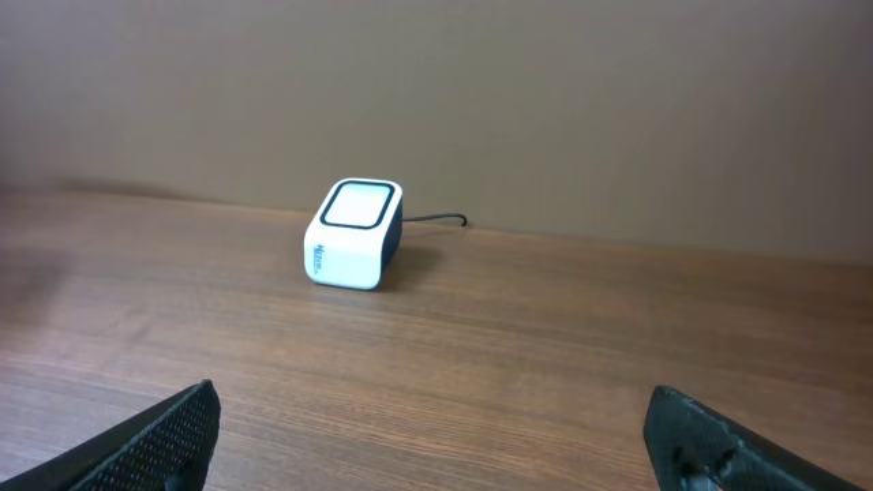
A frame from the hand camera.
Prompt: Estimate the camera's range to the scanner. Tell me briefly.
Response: Roughly 47.0 centimetres.

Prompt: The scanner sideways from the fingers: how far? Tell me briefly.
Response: 8.5 centimetres to the left, roughly.

